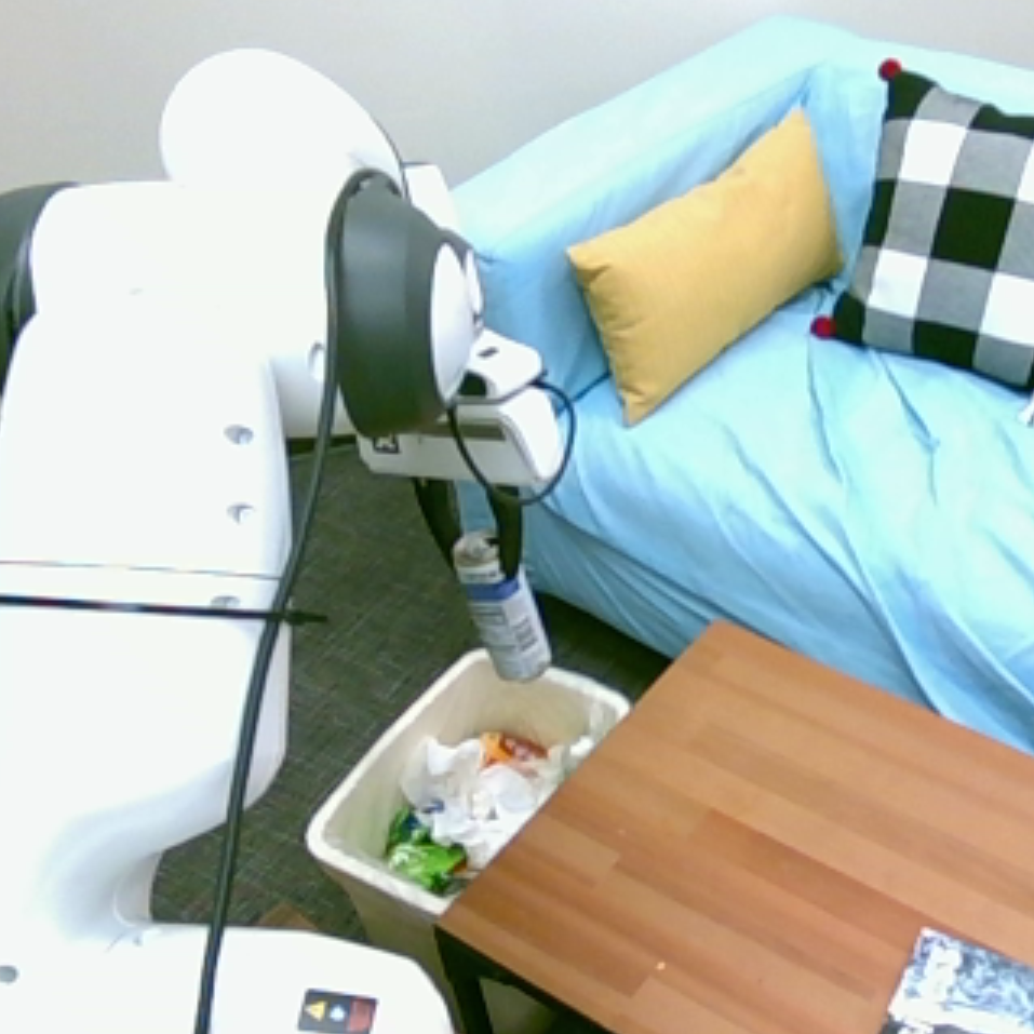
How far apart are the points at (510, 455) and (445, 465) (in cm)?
7.5
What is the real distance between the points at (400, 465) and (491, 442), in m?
0.11
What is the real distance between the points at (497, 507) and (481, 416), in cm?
9.0
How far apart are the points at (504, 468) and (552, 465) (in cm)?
4.1
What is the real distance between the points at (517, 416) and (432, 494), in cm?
14.9
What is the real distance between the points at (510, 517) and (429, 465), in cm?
8.2
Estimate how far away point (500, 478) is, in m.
1.07
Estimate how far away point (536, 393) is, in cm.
104.3
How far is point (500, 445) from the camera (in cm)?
105.0
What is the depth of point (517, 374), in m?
1.02
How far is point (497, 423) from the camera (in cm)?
104.2
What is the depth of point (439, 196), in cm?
96.8
